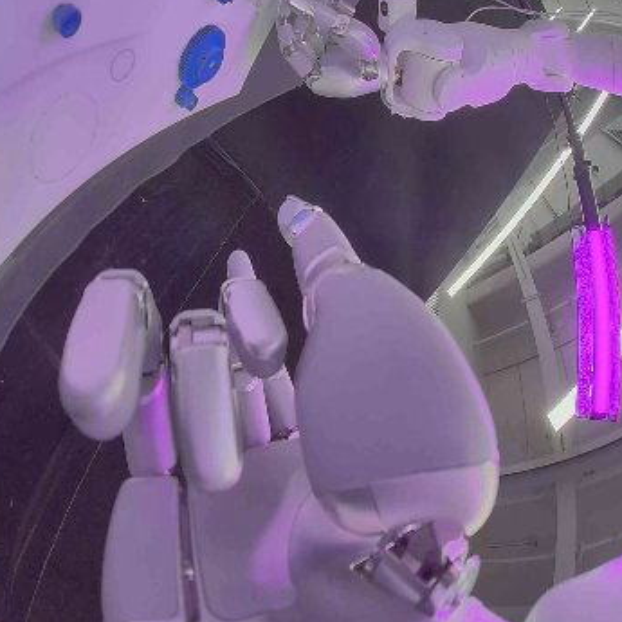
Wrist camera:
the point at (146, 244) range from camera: 56.9 cm
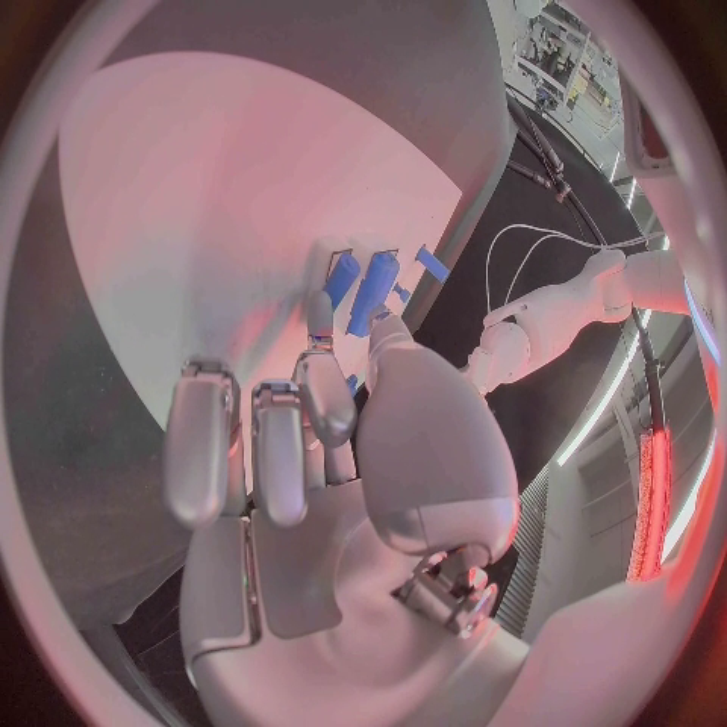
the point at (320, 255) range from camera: 11.8 cm
